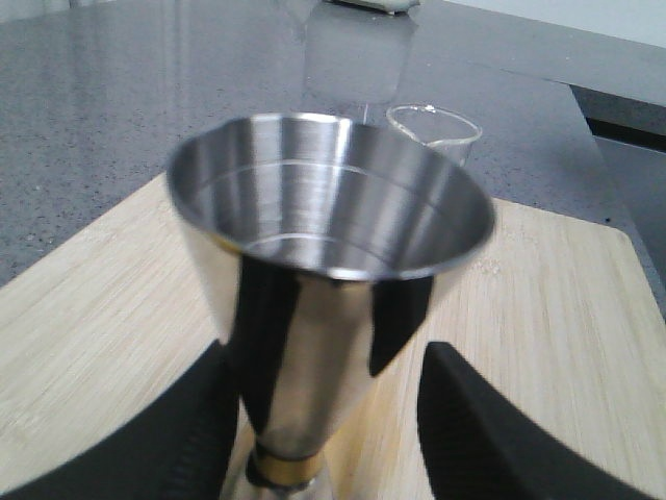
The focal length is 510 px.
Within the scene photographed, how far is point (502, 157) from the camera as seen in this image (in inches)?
17.90

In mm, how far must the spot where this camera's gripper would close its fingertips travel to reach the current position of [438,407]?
27

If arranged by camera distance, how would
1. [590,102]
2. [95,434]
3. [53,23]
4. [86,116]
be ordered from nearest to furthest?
[95,434], [86,116], [53,23], [590,102]

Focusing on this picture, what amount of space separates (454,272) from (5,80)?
469 millimetres

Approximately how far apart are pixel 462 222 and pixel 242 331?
3.8cm

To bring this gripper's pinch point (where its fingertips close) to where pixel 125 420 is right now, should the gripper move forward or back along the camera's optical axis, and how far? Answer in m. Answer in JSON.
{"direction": "forward", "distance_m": 0.048}

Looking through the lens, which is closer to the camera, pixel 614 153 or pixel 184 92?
pixel 184 92

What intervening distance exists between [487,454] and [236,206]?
57 millimetres

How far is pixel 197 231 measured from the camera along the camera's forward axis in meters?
0.064

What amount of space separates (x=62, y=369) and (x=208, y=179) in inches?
5.09

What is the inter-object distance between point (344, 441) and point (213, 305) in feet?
0.372

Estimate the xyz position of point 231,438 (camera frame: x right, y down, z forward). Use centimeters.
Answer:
(-2.0, 4.1, 10.2)

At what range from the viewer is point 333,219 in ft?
0.336

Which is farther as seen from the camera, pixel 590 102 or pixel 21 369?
pixel 590 102

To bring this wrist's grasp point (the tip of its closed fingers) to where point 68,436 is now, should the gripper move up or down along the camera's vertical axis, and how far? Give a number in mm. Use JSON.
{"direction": "down", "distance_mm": 30}

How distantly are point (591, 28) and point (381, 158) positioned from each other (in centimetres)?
132.7

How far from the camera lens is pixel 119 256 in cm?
23.0

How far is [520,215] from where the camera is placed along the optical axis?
0.325 meters

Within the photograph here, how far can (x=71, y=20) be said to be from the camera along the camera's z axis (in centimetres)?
59.2

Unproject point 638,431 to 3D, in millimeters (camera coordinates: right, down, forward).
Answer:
(113, 75, 192)

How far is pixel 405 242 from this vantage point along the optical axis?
0.096 m

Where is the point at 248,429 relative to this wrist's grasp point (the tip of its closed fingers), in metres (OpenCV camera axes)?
(-0.020, 0.015, 0.008)

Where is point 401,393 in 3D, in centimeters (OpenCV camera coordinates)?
(2.5, 6.0, 19.0)

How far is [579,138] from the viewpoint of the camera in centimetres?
53.4

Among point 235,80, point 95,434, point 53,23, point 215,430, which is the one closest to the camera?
point 215,430

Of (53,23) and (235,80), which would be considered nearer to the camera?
(235,80)

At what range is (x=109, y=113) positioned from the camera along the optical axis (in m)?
0.399
